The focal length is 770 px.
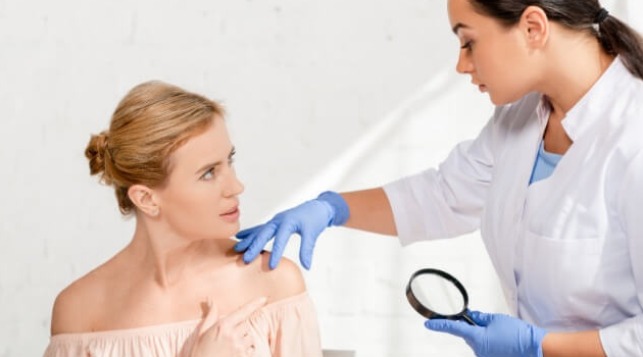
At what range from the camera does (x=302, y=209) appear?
1774mm

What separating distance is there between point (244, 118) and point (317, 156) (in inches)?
10.7

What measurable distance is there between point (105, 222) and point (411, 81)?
1.12 metres

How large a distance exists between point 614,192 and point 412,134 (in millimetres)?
1236

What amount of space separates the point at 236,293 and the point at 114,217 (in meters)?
1.13

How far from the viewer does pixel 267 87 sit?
2.52 m

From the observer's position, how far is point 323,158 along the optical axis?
8.36 ft

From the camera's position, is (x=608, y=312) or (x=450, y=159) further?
(x=450, y=159)

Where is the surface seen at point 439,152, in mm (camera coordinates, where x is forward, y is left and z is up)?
(2522, -385, 85)

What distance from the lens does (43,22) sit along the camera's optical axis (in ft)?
8.33

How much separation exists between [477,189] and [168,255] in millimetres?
717

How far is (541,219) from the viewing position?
4.70 feet

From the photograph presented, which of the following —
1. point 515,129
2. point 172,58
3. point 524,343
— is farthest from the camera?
point 172,58

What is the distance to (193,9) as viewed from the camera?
252 centimetres

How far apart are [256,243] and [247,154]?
37.6 inches

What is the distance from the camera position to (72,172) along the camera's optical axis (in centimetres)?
258

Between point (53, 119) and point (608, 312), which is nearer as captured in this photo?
point (608, 312)

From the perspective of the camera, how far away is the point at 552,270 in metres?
1.40

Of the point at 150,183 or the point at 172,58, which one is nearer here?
the point at 150,183

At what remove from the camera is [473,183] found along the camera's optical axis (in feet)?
5.88

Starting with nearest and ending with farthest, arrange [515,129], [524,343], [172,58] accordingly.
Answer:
1. [524,343]
2. [515,129]
3. [172,58]

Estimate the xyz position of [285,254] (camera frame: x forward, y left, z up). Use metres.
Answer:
(2.61, 0.12, -0.26)

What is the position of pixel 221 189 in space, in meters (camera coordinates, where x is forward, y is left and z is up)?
(1.57, 0.20, -0.02)
